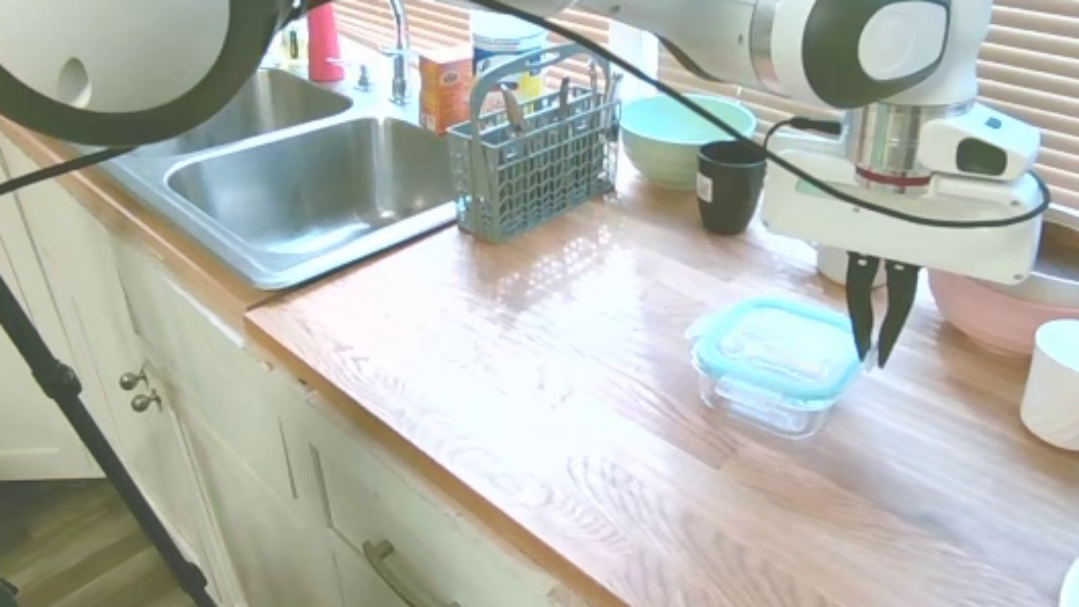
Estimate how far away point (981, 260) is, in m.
0.556
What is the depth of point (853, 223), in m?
0.604
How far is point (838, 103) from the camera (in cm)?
48.2
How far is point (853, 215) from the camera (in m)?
0.602
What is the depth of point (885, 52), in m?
0.463
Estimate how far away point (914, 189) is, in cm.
56.7
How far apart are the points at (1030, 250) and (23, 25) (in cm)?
55.5
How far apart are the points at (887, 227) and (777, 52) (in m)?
0.186
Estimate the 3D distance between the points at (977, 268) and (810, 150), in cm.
14.3
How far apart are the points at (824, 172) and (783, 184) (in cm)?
3.5
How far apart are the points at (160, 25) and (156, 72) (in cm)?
1.5
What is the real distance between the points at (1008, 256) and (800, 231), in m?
0.147
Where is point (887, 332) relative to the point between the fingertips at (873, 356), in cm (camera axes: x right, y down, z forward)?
0.1, -2.2, -2.7
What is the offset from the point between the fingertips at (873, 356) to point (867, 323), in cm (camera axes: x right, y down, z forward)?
-1.2, -2.8, -1.9
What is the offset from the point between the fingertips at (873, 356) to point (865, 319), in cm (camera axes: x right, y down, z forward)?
-1.4, -3.1, -1.9
